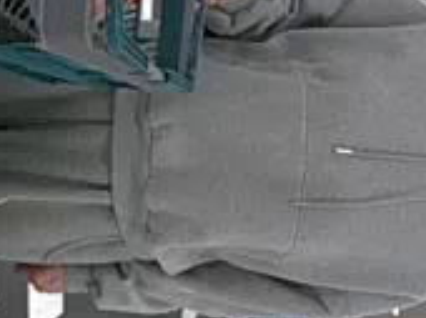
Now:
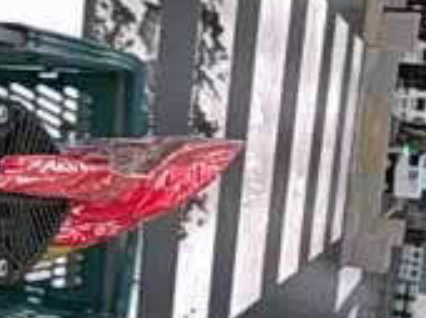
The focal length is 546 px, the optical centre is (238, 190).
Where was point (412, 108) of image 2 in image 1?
hidden
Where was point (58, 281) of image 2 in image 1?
hidden
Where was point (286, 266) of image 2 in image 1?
hidden
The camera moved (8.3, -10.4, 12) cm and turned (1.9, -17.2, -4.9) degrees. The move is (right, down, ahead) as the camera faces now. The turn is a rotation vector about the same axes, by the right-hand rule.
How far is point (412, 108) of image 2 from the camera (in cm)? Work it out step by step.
In image 1: hidden, so can't triangulate
Depth: about 866.5 cm
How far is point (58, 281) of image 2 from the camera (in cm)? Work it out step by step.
In image 1: hidden, so can't triangulate
Depth: about 42.9 cm
